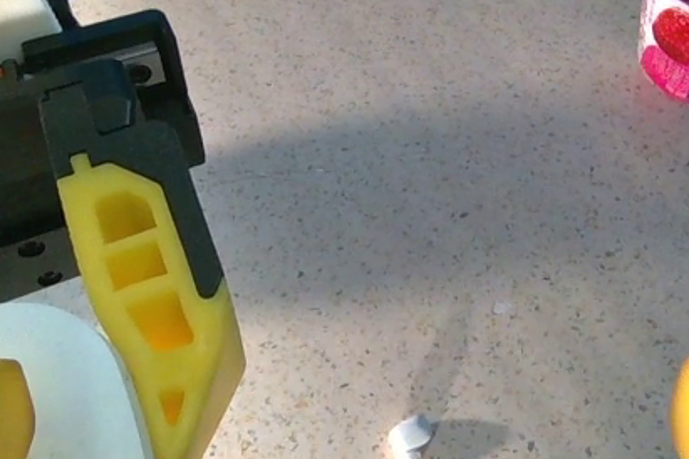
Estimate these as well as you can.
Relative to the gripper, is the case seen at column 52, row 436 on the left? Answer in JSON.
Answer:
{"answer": true}
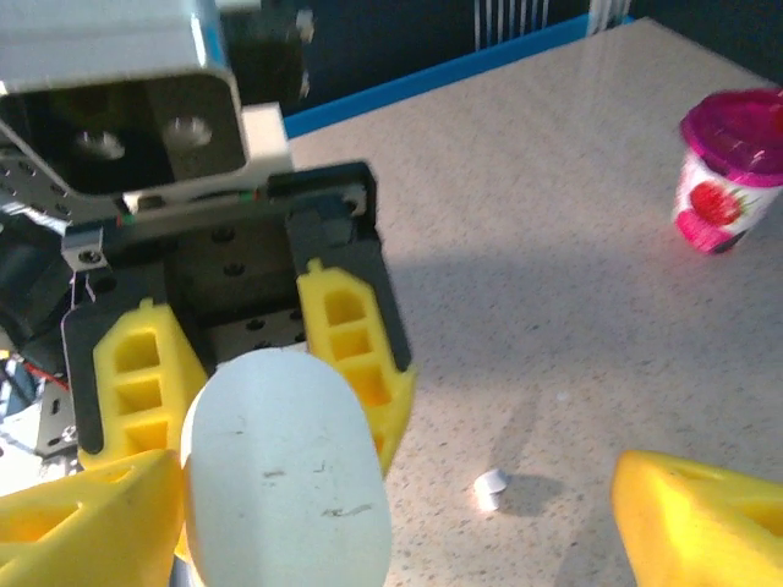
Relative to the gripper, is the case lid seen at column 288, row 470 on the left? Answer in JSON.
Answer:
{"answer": true}
